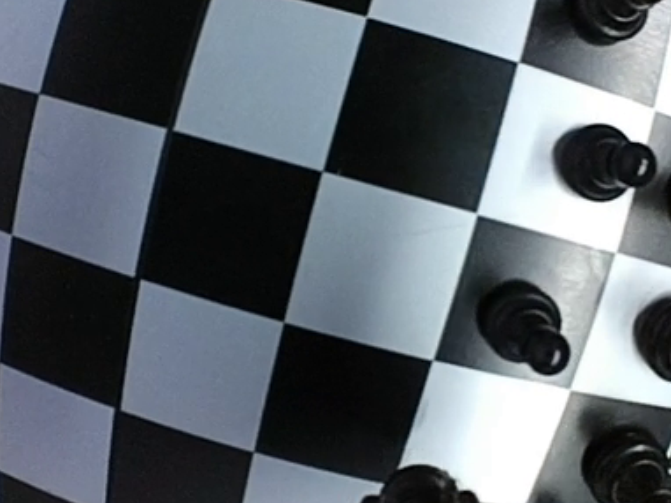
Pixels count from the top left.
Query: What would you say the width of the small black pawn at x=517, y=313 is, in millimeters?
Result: 15 mm
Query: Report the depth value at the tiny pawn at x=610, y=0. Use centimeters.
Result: 10.9 cm
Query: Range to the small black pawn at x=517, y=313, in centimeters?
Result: 11.4 cm
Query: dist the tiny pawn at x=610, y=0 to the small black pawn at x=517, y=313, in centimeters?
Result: 6.4 cm
